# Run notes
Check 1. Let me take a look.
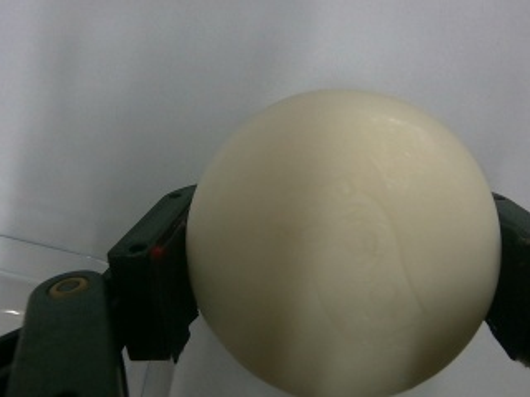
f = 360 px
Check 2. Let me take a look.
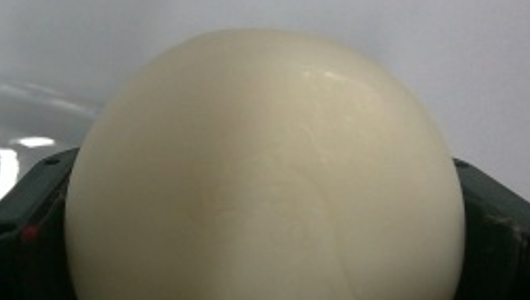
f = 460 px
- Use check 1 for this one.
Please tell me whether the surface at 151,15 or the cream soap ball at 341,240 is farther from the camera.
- The surface at 151,15 is the more distant one.
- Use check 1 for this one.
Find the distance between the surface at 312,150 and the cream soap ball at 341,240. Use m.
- approx 0.018 metres
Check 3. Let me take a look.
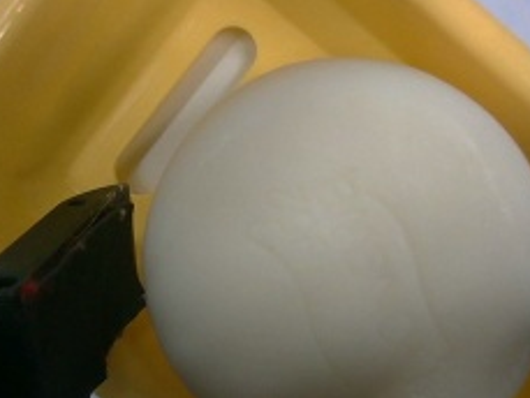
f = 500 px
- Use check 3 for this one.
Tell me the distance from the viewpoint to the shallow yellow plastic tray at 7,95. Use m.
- About 0.093 metres.
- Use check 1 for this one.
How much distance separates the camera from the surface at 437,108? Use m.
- Roughly 0.098 metres.
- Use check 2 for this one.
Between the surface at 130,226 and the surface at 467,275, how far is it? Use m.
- Estimated: 0.057 metres.
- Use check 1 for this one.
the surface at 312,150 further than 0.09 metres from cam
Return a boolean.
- false
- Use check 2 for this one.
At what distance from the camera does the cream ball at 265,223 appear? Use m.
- I'd say 0.068 metres.
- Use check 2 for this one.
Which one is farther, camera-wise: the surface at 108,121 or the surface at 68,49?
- The surface at 68,49, by depth.
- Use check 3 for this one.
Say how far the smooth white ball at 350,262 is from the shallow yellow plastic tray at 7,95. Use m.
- Estimated: 0.069 metres.
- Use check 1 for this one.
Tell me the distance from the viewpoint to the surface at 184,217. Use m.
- About 0.084 metres.
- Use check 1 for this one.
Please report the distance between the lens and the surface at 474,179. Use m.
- About 0.069 metres from the camera.
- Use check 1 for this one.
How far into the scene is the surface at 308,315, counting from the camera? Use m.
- 0.069 metres or so.
